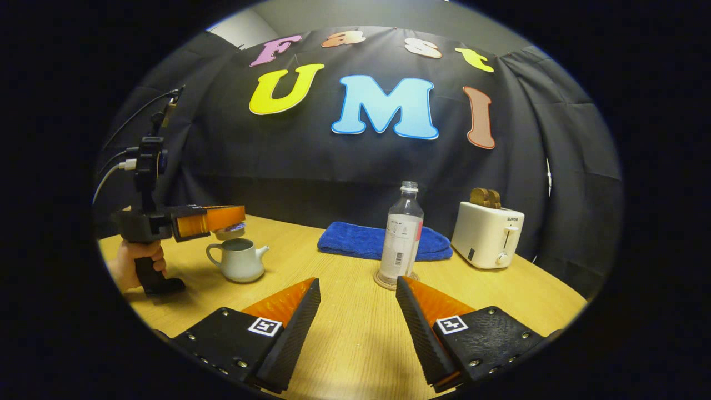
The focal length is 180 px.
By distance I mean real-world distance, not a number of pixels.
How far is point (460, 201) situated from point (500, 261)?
0.299 meters

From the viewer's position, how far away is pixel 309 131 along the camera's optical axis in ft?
1.770

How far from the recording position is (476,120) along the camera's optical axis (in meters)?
0.489

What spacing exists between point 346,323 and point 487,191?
0.463 metres

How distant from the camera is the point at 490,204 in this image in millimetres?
363

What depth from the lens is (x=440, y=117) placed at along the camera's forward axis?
19.72 inches

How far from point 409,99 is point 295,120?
0.417m

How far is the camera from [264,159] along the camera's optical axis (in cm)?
57.1

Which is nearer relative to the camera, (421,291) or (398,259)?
(421,291)

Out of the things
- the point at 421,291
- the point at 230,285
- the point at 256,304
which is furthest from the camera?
the point at 230,285

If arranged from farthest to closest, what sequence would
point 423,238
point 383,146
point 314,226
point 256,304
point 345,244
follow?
point 314,226 > point 383,146 > point 423,238 > point 345,244 > point 256,304

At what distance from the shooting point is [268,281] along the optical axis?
24.6 centimetres

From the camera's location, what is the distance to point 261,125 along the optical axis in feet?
1.806

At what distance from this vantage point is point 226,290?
0.187m

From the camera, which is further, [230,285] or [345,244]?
[345,244]

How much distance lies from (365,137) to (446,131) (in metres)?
0.292

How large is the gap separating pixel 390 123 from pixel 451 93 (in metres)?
0.328

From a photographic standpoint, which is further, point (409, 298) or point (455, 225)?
point (455, 225)

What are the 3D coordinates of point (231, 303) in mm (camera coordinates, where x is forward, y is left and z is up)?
(163, 179, -160)

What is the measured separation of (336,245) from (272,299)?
30.4cm

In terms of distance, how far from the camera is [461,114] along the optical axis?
491 millimetres

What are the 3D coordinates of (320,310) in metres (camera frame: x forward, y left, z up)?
(0.197, 0.050, -0.166)

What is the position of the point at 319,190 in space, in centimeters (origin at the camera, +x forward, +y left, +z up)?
(56.9, 12.4, 5.2)
